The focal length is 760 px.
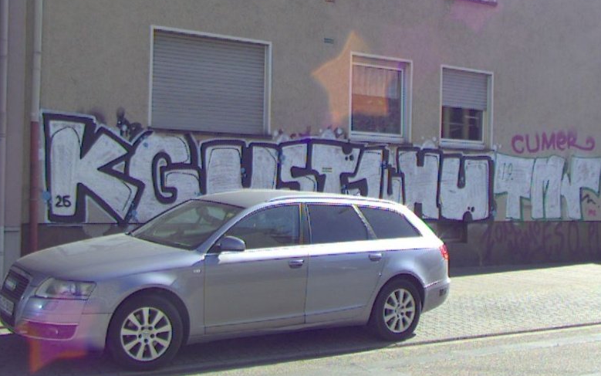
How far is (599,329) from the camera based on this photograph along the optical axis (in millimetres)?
8813

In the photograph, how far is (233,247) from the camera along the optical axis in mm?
6853

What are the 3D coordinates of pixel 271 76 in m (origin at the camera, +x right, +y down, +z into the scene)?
(-0.50, -1.73, 12.28)

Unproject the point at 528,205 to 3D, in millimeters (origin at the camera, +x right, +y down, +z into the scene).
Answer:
(4616, 352, 15873)

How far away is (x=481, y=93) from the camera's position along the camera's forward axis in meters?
15.2

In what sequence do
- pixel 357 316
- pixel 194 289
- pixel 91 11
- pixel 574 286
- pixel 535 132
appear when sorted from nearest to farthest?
1. pixel 194 289
2. pixel 357 316
3. pixel 91 11
4. pixel 574 286
5. pixel 535 132

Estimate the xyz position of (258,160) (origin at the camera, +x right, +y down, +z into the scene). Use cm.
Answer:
(-68, -43, 1216)

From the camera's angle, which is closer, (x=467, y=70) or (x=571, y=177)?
(x=467, y=70)

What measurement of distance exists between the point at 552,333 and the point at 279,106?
5.73m

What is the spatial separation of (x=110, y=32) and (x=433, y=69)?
6.29 meters

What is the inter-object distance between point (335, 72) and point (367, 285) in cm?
592

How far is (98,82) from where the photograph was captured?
1060 cm

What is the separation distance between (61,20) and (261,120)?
3.51 metres

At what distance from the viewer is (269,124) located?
12257 millimetres

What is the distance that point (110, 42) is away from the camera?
10688mm

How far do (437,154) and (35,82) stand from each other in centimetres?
746

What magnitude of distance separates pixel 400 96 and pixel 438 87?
96 cm

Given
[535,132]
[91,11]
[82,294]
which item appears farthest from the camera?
[535,132]

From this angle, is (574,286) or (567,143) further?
(567,143)

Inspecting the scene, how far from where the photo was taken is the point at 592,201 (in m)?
17.0

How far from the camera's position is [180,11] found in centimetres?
1135

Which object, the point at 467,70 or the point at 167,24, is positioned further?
the point at 467,70

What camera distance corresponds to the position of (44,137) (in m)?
10.2
